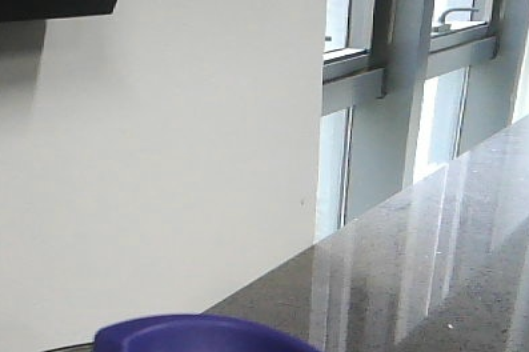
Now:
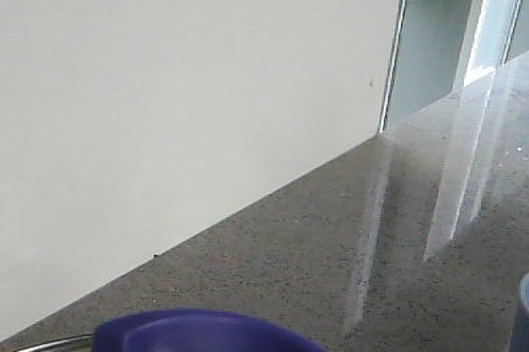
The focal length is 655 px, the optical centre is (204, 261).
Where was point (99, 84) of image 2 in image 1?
[50, 229]
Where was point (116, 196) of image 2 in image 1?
[70, 318]
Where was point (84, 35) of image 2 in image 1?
[36, 193]
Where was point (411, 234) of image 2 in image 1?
[337, 334]
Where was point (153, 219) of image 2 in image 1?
hidden
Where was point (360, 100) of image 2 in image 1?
[293, 217]
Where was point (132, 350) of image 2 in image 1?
moved
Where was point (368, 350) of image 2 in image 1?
out of view
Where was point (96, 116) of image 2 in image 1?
[49, 255]
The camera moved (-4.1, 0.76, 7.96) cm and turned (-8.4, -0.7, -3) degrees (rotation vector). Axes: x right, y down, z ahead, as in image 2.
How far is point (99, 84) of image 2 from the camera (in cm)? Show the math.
Same point in image 1: (50, 229)
Lens distortion: small
With the camera's turn undone = (50, 229) rotated by (8.4, 0.7, 3) degrees = (60, 124)
Shift in y = 124 - 84 = 40 px
Pixels from centre = 124 - 261 = -137 px
Depth = (focal length * move down - pixels from centre * move ahead) / shift = (655 * 0.76 - (-137) * 7.96) / 40 = (497.8 - (-1090.52)) / 40 = 1588.32 / 40 = 39.7 cm
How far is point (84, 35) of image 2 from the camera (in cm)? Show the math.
Same point in image 1: (36, 193)
Lens distortion: small
With the camera's turn undone = (36, 193) rotated by (8.4, 0.7, 3) degrees = (46, 85)
Shift in y = 85 - 35 = 50 px
Pixels from centre = 85 - 261 = -176 px
Depth = (focal length * move down - pixels from centre * move ahead) / shift = (655 * 0.76 - (-176) * 7.96) / 50 = (497.8 - (-1400.96)) / 50 = 1898.76 / 50 = 38.0 cm
